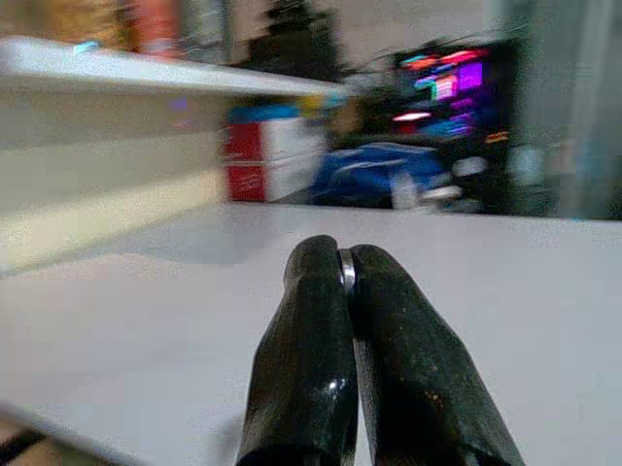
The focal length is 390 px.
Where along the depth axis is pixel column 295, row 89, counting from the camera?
Pixel column 295, row 89 sits about 36.9 in away.

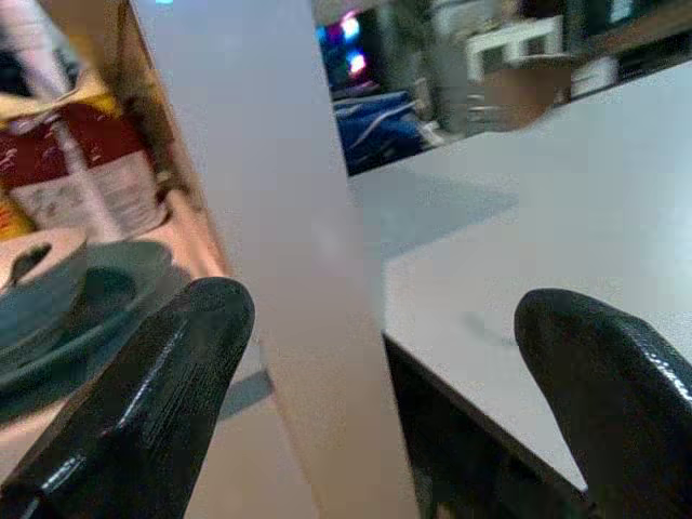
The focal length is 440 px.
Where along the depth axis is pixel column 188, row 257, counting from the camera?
Pixel column 188, row 257 sits about 15.2 in away.

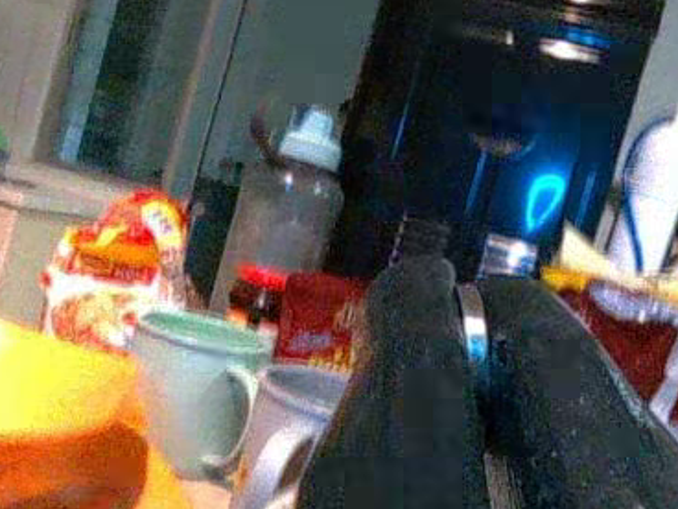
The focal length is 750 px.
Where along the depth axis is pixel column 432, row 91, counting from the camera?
Pixel column 432, row 91 sits about 27.4 in away.

